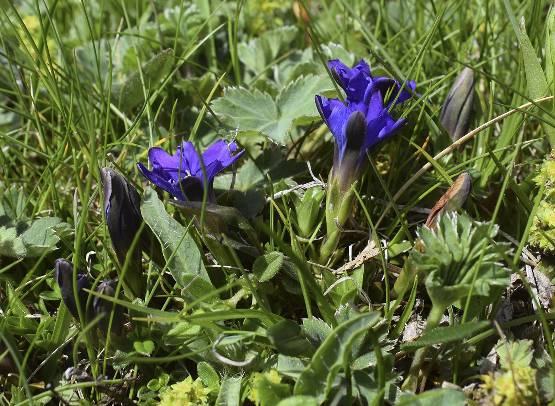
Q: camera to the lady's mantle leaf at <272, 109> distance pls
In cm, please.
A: 19.7 cm
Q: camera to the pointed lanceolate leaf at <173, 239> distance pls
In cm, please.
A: 16.4 cm
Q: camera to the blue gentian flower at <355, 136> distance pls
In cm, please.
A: 15.5 cm
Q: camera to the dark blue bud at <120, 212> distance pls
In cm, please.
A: 15.7 cm
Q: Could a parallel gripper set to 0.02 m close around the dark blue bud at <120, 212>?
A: yep
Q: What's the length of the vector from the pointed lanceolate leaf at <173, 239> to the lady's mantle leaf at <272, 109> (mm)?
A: 57 mm
